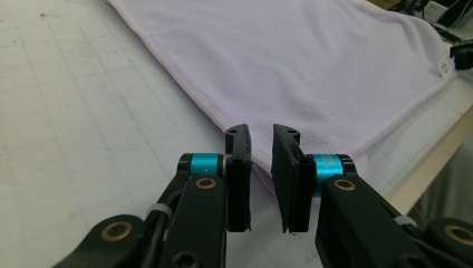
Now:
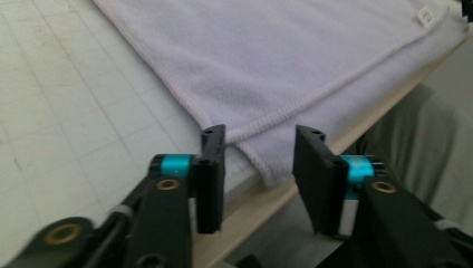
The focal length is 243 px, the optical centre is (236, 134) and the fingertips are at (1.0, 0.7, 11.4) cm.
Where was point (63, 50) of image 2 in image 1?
[126, 109]
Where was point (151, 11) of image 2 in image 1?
[202, 63]
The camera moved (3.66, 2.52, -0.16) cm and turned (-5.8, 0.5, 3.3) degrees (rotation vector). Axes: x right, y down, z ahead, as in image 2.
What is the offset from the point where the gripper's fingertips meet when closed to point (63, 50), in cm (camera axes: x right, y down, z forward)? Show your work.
Match in image 1: (126, 109)
Lens distortion: small
Corrected for the turn = (126, 109) rotated by (5.8, -0.5, -3.3) degrees = (120, 90)
Parallax in x = 120 - 63 = 57 px
Pixels from centre = 120 - 236 = -116 px
Depth = (focal length * move right - pixels from centre * move ahead) / parallax = (243 * 3.66 - (-116) * (-0.16)) / 57 = (889.38 - 18.56) / 57 = 870.82 / 57 = 15.3 cm
Right of the camera: about -11.1 cm
Down from the camera: about -5.3 cm
Offset = (right, down, depth) - fingertips = (-11.1, -5.3, 15.3) - (1.0, 0.7, 11.4) = (-12.1, -6.0, 3.9) cm
Would the fingertips close on that exact spot? no
